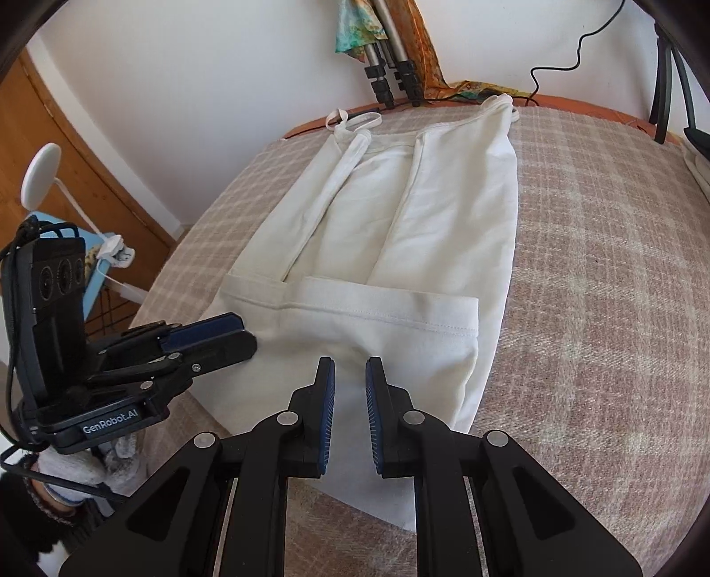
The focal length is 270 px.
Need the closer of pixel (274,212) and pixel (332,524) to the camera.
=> Pixel (332,524) sits closer.
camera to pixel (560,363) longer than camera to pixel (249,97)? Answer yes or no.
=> No
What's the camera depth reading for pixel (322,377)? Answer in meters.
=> 0.101 metres from the camera.
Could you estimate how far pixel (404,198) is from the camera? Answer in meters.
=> Roughly 0.190 metres.
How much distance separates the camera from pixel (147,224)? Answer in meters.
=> The depth is 1.193 metres.
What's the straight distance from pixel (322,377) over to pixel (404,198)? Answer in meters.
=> The distance is about 0.145 metres.
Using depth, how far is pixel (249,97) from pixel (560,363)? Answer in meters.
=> Straight line: 0.694 metres.
